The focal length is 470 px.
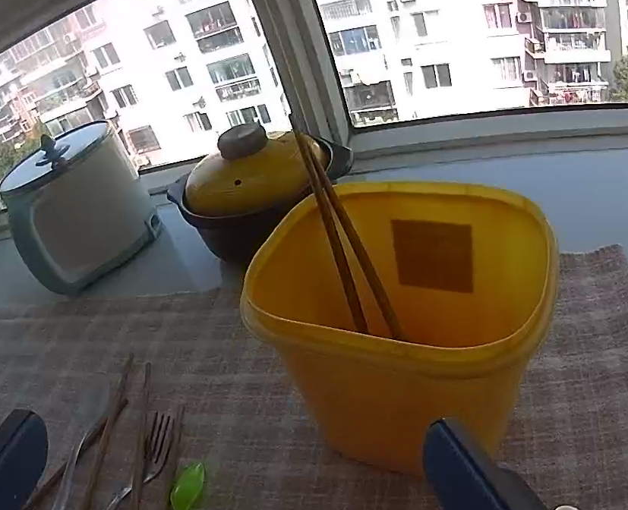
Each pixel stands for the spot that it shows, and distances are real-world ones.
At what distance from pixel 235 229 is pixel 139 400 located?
174 mm

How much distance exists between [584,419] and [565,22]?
1.522ft

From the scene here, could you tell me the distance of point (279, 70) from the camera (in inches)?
20.91

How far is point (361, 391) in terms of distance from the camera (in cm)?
20.2

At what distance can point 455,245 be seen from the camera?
263mm

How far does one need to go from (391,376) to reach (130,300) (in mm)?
371

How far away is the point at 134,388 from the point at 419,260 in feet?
0.860

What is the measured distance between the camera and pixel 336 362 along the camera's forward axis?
0.621 ft

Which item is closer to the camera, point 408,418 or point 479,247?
point 408,418

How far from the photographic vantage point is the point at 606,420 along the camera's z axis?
250mm

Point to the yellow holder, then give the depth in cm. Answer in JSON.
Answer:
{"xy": [402, 359], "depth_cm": 16.8}

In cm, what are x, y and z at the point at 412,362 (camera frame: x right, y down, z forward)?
(3.7, 3.9, 16.6)

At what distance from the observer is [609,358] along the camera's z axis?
0.931 feet

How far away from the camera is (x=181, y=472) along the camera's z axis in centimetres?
29.7

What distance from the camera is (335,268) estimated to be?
280 millimetres

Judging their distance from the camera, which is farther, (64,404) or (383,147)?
(383,147)

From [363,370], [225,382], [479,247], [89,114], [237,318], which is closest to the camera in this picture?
[363,370]

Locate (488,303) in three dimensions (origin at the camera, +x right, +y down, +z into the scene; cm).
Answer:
(10.6, 2.7, 26.8)
